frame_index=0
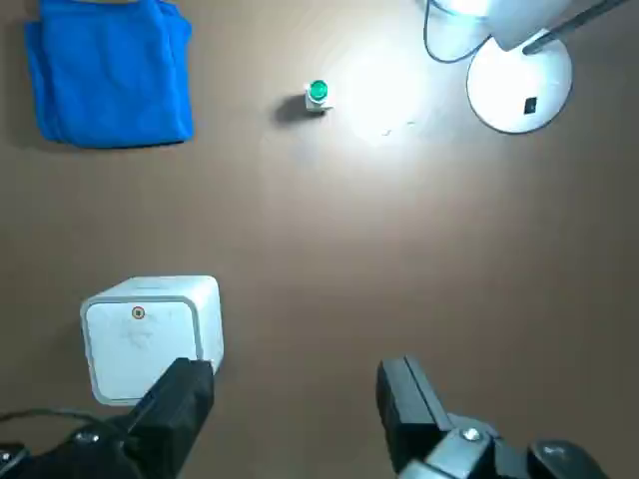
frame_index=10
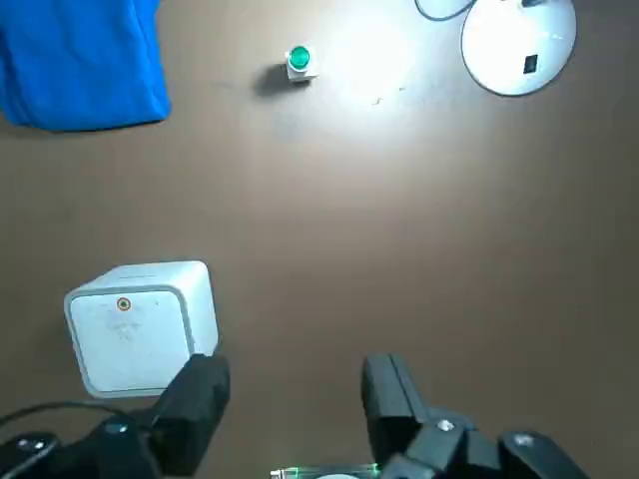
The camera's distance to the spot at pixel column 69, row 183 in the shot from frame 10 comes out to 53.8 cm.
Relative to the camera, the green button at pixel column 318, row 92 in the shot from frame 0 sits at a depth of 46.4 cm.
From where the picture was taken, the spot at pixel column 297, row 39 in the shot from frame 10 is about 48.9 cm away.
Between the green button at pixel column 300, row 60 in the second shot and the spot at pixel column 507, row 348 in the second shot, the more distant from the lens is the spot at pixel column 507, row 348 in the second shot.
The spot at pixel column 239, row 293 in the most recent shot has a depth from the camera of 58.2 cm.
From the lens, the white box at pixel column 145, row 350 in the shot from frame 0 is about 49.0 cm away.
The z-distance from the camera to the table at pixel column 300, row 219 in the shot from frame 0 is 57.2 cm.
